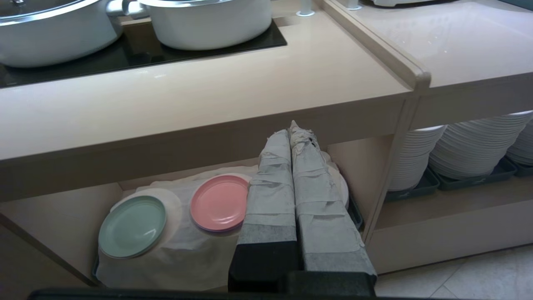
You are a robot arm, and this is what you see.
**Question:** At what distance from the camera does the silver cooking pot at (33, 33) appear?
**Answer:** It's about 23.2 inches away.

